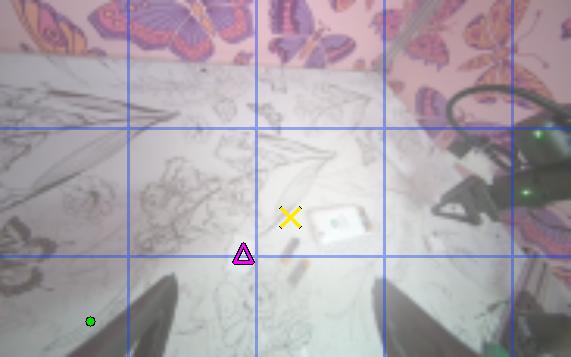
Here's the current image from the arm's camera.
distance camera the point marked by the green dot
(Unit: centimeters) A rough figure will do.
20 centimetres

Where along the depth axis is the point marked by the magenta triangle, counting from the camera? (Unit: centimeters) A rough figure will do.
29 centimetres

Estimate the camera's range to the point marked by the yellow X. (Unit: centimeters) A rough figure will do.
34 centimetres

